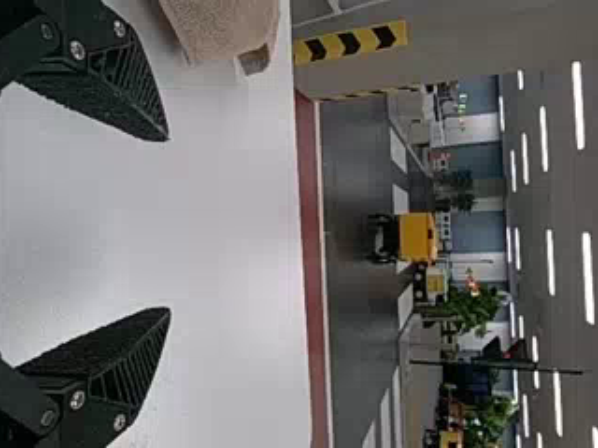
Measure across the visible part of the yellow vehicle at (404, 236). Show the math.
Actual size ≈ 52.5 cm
Endpoints: (404, 215), (404, 260)
Size in pixels = 260 - 215 = 45 px
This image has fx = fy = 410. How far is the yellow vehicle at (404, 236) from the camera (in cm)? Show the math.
Depth = focal length · actual size / size in pixels = 410 · 52.5 / 45 = 478.3 cm
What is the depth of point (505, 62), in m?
2.438
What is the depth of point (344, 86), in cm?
273.2
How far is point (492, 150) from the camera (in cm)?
1060.7
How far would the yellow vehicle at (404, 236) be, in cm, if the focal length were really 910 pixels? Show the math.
Depth = focal length · actual size / size in pixels = 910 · 52.5 / 45 = 1061.7 cm
